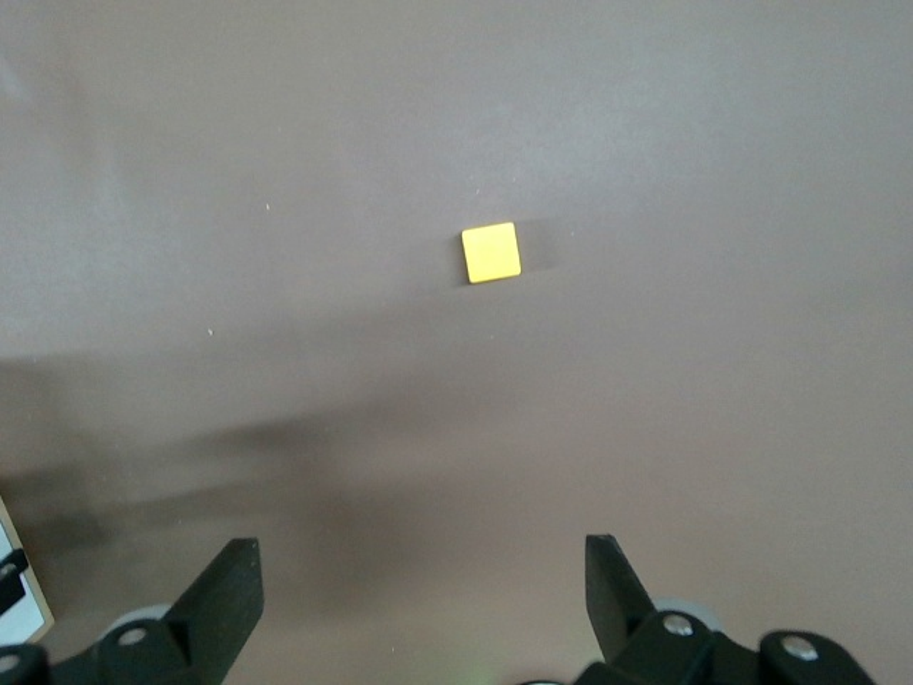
(1) gripper aperture needed for the yellow block at (490, 246), in millimeters? Roughly is fine.
Solution: 50 mm
(2) The yellow block at (490, 246) — depth, in millimeters? Roughly is fine.
Solution: 528 mm
